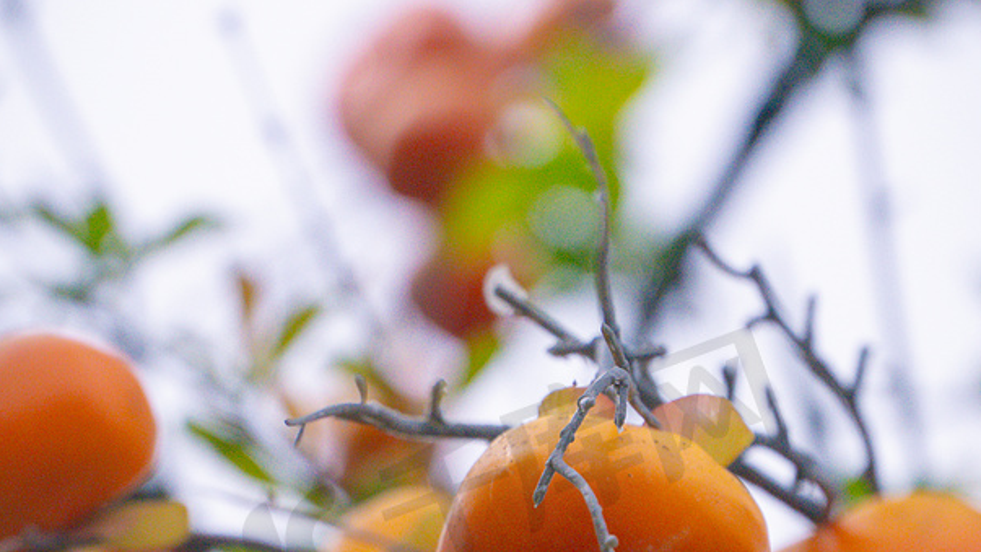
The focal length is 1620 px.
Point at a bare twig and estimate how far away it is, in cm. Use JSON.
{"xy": [820, 375], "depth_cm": 32.0}
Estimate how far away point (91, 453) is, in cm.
35.3
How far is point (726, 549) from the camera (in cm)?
26.3
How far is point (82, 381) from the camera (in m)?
0.354
